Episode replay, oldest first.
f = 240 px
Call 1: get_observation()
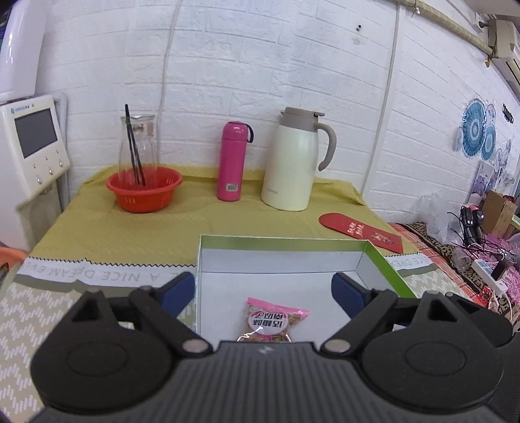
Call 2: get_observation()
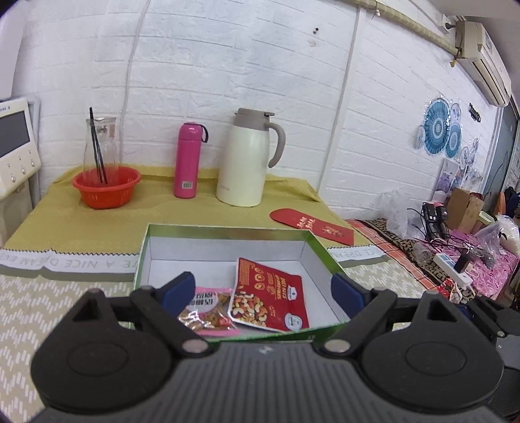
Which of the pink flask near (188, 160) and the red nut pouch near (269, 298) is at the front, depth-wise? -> the red nut pouch
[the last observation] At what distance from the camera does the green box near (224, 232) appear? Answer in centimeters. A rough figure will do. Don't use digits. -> thirty-nine centimetres
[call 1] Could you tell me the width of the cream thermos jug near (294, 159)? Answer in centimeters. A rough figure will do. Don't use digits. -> fifteen centimetres
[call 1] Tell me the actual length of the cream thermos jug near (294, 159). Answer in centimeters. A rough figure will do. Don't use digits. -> twenty-six centimetres
